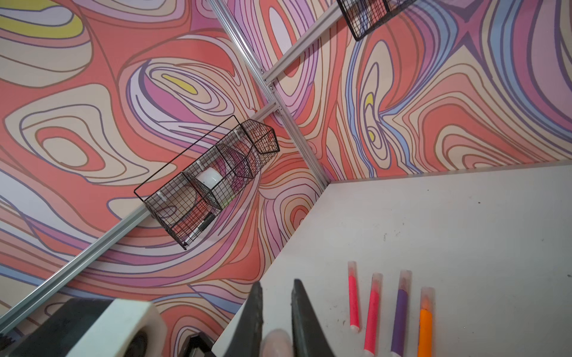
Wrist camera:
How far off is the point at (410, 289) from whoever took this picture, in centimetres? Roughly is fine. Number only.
35
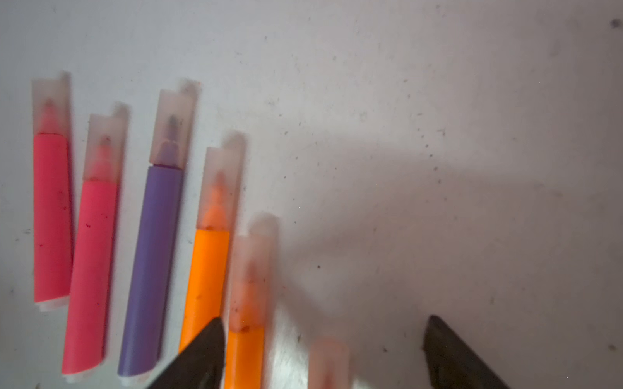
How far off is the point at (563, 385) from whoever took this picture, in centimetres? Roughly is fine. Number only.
8
